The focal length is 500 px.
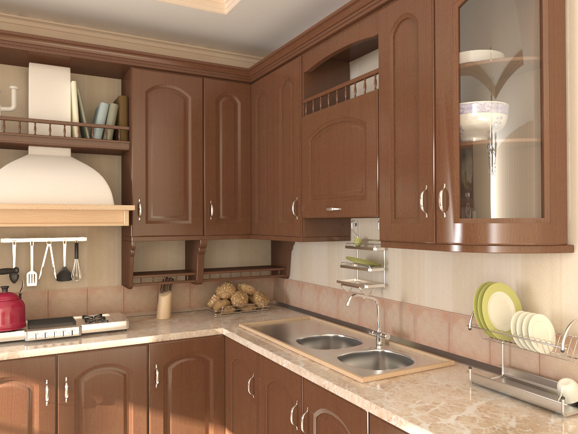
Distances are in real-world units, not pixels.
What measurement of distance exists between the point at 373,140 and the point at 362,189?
21 cm

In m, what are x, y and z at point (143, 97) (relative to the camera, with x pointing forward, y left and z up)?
(2.73, 0.80, 0.65)

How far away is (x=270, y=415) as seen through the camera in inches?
85.5

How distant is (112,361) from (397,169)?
1.58 meters

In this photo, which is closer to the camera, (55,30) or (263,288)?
(55,30)

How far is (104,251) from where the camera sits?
2.92 meters

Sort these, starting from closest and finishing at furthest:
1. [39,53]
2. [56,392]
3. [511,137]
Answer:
1. [511,137]
2. [56,392]
3. [39,53]

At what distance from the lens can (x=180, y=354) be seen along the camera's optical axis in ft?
8.25

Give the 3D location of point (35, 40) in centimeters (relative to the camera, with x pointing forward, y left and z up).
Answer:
(247, 125, 87)

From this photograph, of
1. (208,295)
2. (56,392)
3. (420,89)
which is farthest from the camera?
(208,295)

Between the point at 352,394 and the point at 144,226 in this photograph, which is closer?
the point at 352,394

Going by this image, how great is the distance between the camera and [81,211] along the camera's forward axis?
2.48m

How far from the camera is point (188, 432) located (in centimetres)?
254

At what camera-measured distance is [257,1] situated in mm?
2523

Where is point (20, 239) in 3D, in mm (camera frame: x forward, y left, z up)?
(2682, 1441, -122)

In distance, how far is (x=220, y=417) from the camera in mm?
2614

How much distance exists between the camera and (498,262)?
185 centimetres

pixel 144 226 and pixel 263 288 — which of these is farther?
pixel 263 288

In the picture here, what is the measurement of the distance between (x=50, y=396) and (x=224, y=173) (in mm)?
1457

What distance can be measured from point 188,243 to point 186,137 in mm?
660

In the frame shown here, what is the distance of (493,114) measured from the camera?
5.24ft

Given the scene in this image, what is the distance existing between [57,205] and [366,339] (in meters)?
1.59

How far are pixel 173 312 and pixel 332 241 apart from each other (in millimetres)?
1093
